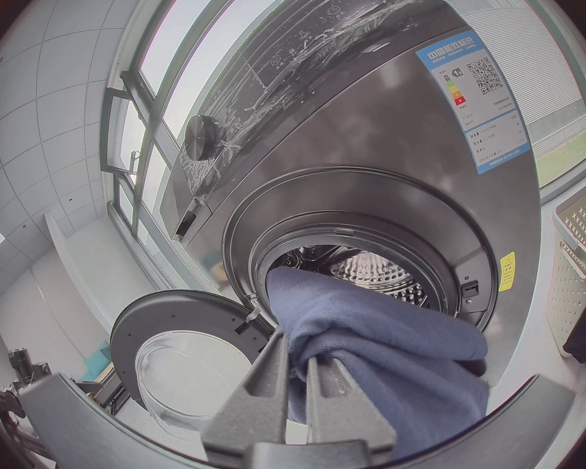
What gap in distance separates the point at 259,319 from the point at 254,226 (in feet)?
0.778

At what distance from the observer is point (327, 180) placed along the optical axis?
0.165 meters

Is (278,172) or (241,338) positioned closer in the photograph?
(278,172)

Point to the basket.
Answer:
(585, 250)

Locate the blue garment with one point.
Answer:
(386, 343)

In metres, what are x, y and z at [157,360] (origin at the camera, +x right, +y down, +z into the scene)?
(-0.299, 0.275, 0.265)

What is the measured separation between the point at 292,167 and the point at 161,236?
2898 millimetres

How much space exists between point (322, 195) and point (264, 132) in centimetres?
8.7

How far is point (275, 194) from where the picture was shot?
199mm

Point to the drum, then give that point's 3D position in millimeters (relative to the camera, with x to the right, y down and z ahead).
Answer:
(367, 270), at (249, 120, 544)

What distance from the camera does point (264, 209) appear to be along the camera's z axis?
0.725 ft

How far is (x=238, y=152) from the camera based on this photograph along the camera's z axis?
0.181 m

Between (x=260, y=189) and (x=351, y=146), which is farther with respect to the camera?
(x=260, y=189)

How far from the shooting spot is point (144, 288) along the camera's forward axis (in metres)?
2.684

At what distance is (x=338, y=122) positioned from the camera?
129 mm

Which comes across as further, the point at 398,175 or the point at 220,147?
the point at 220,147

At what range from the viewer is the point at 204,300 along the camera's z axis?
32.0 centimetres

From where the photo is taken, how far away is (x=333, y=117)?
128mm

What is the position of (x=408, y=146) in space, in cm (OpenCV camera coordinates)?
(9.3, -7.2, 11.5)
